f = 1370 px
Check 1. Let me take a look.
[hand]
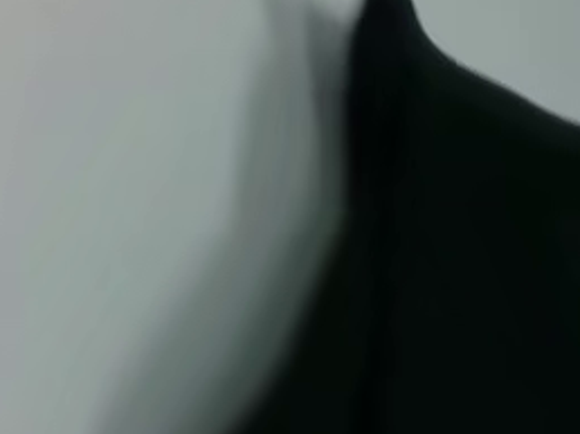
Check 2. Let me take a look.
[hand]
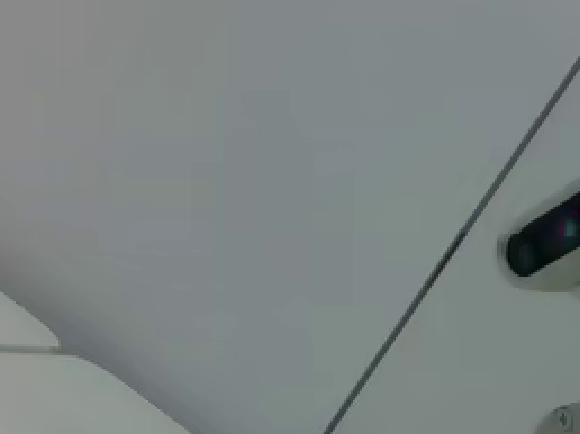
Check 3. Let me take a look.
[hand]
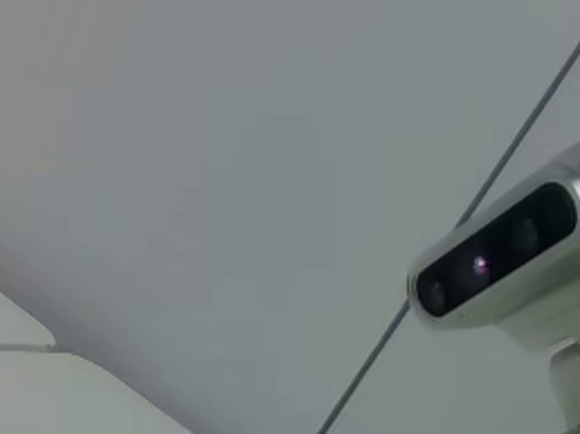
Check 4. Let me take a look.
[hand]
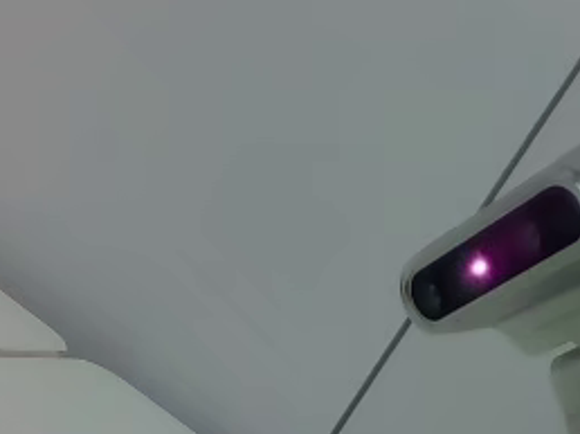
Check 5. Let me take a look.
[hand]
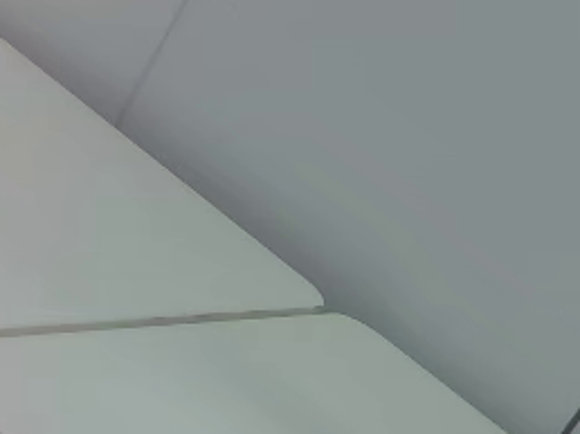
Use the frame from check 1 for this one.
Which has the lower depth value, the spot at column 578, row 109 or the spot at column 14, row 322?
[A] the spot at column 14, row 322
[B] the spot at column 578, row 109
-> A
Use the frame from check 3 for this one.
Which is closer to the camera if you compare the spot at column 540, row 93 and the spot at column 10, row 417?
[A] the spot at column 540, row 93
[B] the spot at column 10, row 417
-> B
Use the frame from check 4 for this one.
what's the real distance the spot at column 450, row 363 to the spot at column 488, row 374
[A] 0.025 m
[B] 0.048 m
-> A
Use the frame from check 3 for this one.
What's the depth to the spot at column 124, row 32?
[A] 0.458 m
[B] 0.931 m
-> B
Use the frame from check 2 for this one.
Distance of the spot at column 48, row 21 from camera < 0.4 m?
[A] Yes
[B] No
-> B
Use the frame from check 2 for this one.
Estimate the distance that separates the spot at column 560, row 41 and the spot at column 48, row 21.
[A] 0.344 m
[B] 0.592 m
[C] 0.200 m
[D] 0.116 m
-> A
